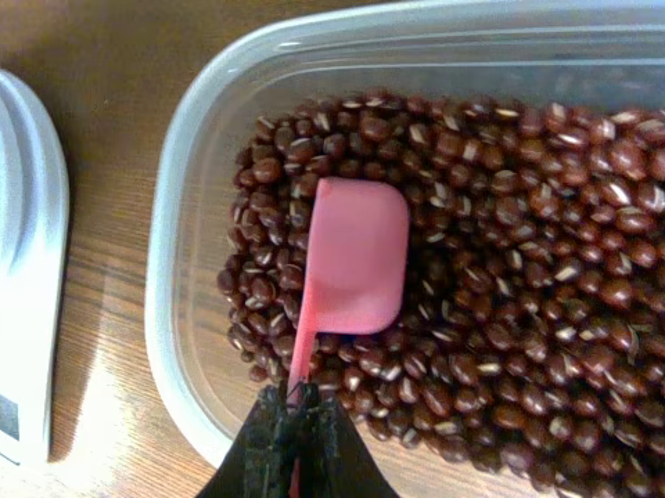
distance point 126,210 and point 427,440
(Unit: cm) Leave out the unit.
18.2
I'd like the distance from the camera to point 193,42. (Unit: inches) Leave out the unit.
8.2
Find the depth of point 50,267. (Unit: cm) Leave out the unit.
22.8
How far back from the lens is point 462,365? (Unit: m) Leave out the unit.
0.115
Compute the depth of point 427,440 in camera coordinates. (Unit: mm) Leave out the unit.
119
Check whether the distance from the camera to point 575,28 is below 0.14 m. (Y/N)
Y.
